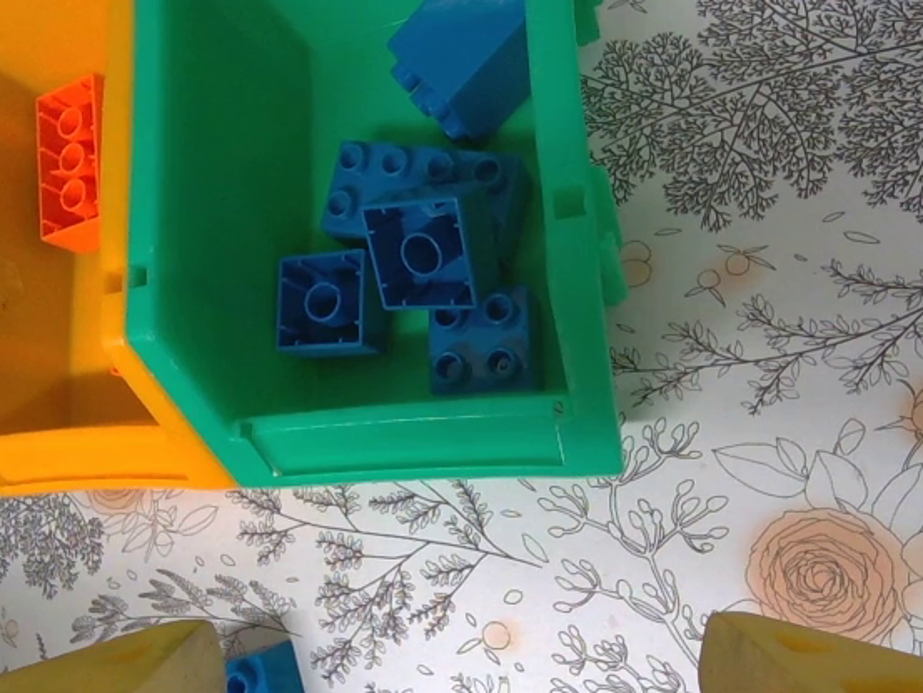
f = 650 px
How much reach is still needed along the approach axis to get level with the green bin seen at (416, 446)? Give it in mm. Around 90 mm.
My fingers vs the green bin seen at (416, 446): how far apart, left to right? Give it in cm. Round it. Left 1 cm.
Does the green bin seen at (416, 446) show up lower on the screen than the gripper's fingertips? No.
